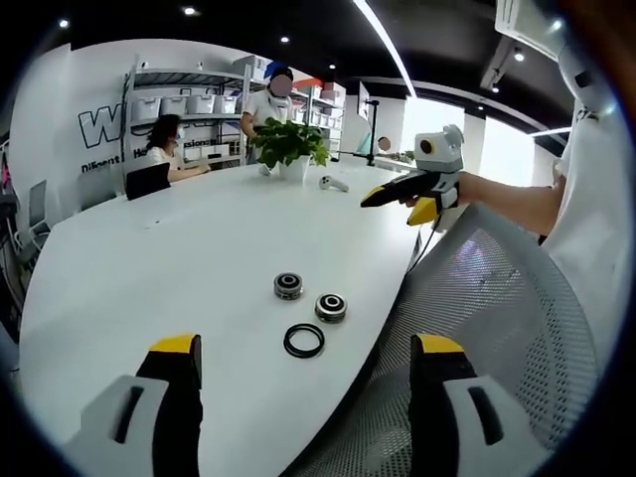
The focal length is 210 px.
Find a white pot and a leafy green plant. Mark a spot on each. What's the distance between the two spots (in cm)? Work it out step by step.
White pot: pixel (294, 173), depth ≈ 92.7 cm
Leafy green plant: pixel (285, 141), depth ≈ 83.1 cm
Gap in the image plane ≈ 12.4 cm
Depth gap = 92.7 - 83.1 = 9.6 cm
Total distance = √(gap in the image plane² + depth gap²) = √(12.4² + 9.6²) = 15.7 cm
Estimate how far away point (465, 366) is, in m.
0.063
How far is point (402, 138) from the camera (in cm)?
469.8
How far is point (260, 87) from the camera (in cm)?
244.7
